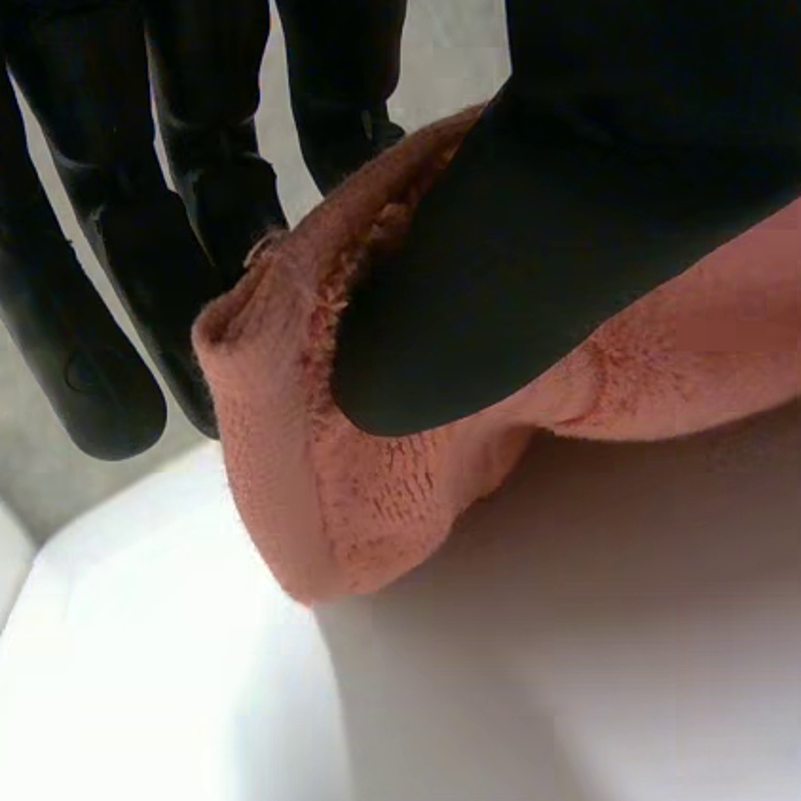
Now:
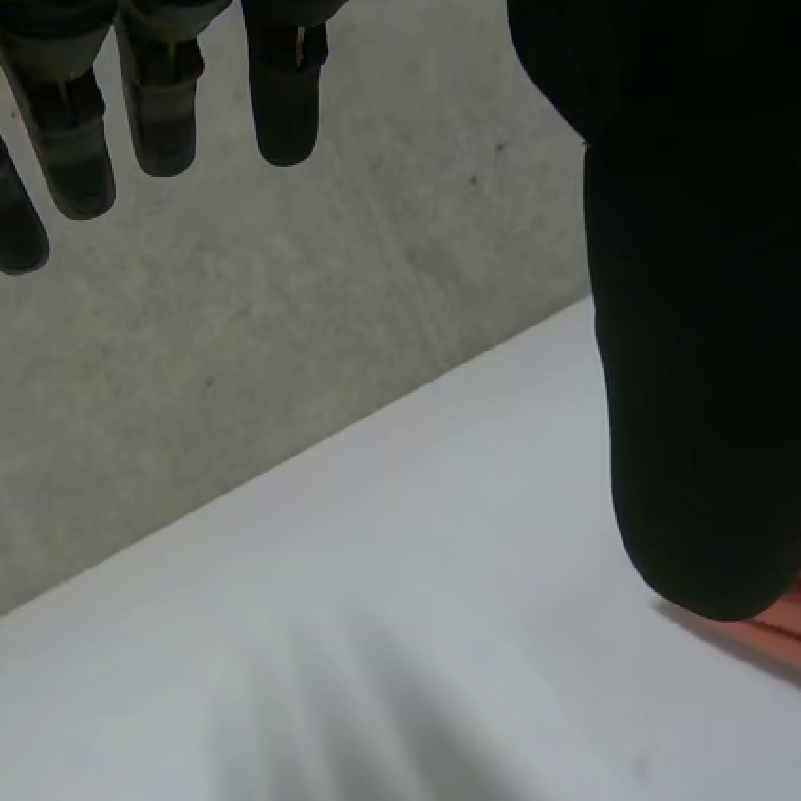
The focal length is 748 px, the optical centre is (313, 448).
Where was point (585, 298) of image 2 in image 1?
hidden
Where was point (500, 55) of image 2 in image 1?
out of view
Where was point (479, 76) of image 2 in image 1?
out of view
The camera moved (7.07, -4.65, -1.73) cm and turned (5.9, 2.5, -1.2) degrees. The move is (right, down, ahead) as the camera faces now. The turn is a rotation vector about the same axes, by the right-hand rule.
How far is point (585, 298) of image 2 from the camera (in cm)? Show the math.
Match in image 1: hidden, so can't triangulate
Depth ≈ 73.9 cm
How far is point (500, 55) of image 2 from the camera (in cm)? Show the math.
Match in image 1: out of view, so can't triangulate
Depth ≈ 68.5 cm
